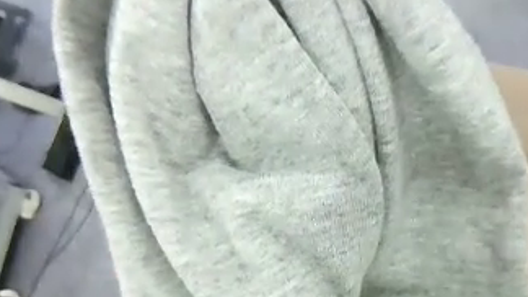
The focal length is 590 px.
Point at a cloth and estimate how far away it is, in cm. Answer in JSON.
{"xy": [303, 160], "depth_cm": 11.0}
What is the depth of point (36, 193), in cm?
203.4
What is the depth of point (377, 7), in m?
0.104
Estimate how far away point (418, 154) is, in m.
0.119
